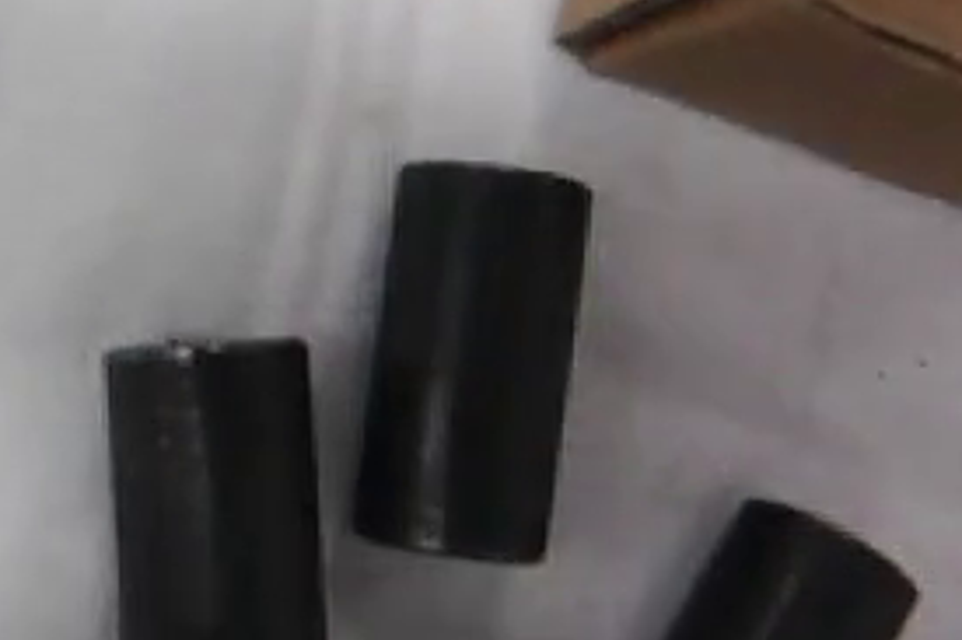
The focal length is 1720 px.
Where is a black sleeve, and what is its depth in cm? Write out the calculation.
Pixel: (222, 540)
Opposite edges: (117, 554), (320, 543)
Apparent size = sqrt((320 - 117)**2 + (554 - 543)**2) = 203 px
Actual size ~ 1.7 cm
Depth = focal length * actual size / apparent size = 1720 * 1.7 / 203 = 14.4 cm
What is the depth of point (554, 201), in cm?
14.9
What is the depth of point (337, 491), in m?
0.16
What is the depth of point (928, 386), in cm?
17.5
